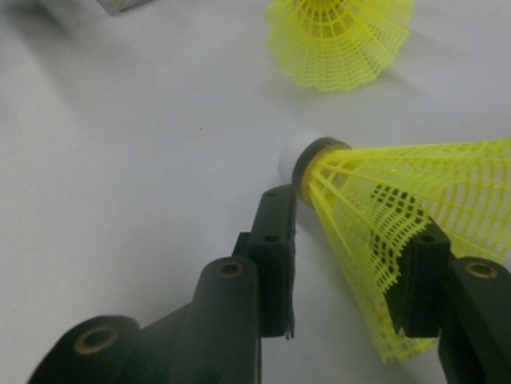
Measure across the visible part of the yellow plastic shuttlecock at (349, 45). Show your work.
True size: about 6.5 cm
Endpoints: (269, 45), (400, 45)
Size in the image = 400 - 269 = 131 px
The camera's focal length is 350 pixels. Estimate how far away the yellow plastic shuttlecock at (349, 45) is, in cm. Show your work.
Distance = focal length * true size / size in the image = 350 * 6.5 / 131 = 17.4 cm
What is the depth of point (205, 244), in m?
0.138
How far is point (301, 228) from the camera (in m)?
0.135
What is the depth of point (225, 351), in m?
0.050
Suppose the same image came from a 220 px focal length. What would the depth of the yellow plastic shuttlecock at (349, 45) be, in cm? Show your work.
Distance = focal length * true size / size in the image = 220 * 6.5 / 131 = 10.9 cm
